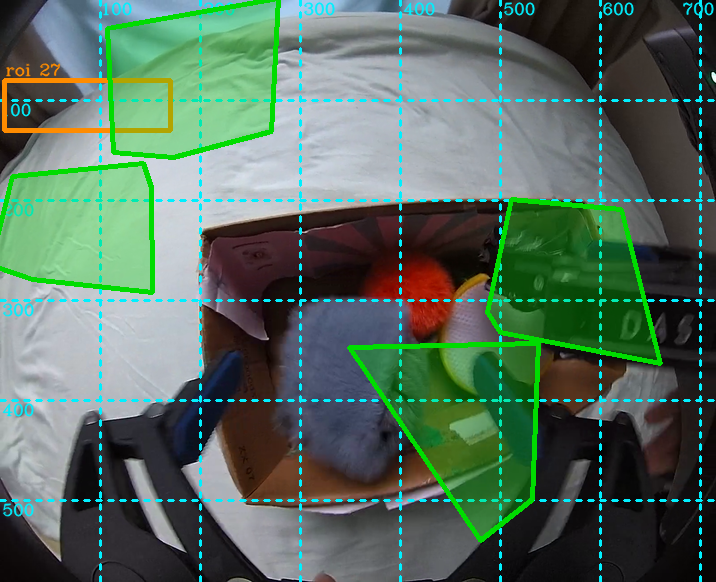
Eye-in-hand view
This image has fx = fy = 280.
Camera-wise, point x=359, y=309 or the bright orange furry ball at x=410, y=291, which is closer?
point x=359, y=309

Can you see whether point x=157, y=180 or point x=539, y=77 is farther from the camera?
point x=539, y=77

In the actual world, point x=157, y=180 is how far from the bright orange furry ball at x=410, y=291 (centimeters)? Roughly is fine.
roughly 32 centimetres

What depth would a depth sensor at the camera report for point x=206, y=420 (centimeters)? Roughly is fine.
roughly 8 centimetres

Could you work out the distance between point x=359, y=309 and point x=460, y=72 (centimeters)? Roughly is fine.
roughly 43 centimetres

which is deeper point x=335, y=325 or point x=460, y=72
point x=460, y=72

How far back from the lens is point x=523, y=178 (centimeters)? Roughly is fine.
roughly 28 centimetres

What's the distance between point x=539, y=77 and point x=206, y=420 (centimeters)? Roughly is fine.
roughly 69 centimetres

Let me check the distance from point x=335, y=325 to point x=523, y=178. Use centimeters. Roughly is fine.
roughly 30 centimetres

